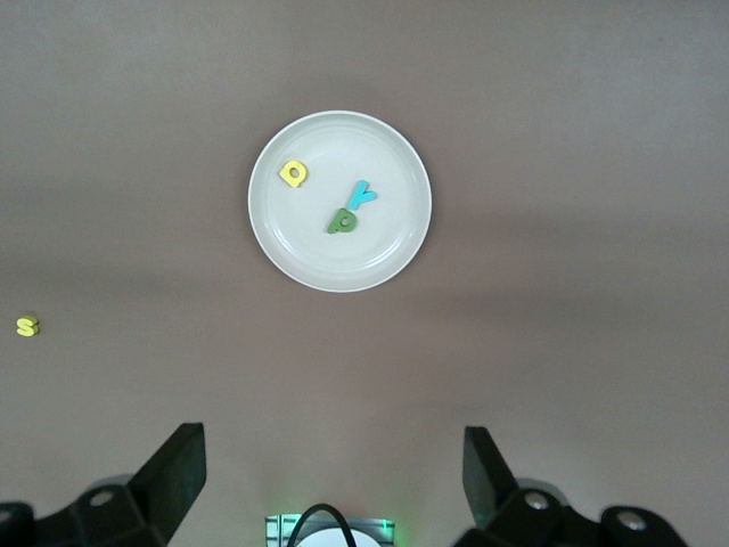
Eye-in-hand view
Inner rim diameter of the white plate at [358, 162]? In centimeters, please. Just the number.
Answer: 18.4
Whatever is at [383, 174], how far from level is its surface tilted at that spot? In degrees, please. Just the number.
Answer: 3
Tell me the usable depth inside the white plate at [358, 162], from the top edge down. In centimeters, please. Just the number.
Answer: 1.8
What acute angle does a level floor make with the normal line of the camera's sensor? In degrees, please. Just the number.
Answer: 71
